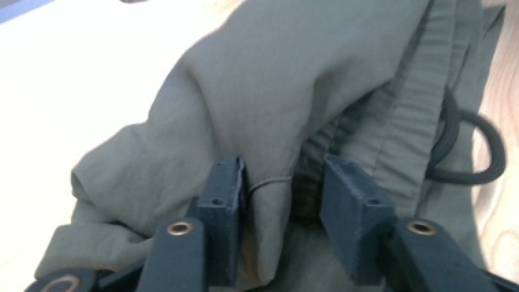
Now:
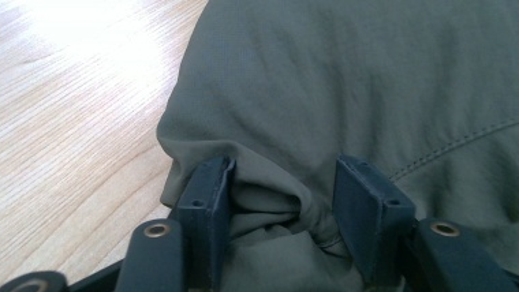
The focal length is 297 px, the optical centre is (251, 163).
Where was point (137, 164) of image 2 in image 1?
hidden
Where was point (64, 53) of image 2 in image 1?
hidden
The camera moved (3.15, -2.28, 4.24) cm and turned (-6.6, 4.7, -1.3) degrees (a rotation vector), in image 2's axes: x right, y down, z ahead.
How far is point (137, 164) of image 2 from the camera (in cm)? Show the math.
In image 1: hidden, so can't triangulate
Estimated depth ≈ 12.8 cm
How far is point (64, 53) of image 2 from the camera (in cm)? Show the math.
In image 1: hidden, so can't triangulate
Estimated depth ≈ 16.7 cm
